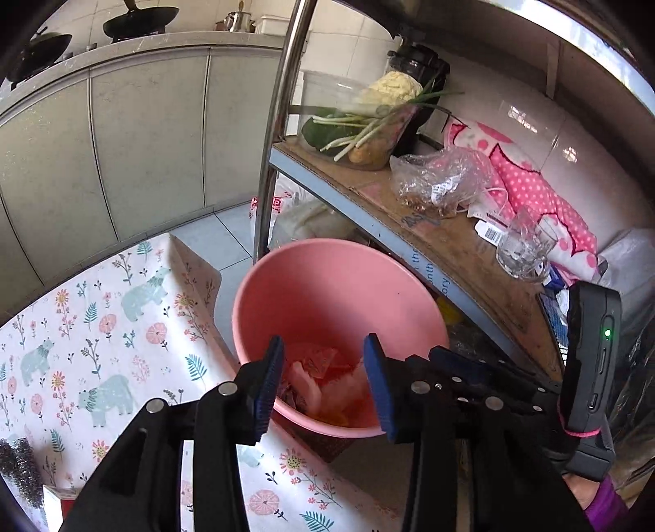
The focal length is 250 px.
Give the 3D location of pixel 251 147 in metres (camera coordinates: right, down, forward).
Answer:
(-0.304, -0.534, 0.900)

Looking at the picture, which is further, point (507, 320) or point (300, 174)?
point (300, 174)

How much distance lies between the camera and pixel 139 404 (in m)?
0.144

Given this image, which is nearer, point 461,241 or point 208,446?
point 208,446

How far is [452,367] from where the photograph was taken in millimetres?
183

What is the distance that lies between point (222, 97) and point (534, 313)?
3.351ft

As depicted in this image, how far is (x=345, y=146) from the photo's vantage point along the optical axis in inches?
15.12

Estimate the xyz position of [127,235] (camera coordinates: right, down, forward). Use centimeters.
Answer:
(-76.4, -16.6, 74.1)

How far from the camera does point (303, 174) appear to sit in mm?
423

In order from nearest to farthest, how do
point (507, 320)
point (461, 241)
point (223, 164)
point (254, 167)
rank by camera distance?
point (507, 320) < point (461, 241) < point (223, 164) < point (254, 167)

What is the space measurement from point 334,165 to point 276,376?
394mm

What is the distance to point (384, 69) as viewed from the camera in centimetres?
55.1

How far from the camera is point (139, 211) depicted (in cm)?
72.6

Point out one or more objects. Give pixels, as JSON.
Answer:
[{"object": "flowered tablecloth", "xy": [102, 327]}]

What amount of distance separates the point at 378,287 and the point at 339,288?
53mm

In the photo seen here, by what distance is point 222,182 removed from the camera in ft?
3.059

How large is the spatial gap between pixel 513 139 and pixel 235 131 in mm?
910

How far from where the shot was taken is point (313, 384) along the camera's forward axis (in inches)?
13.92
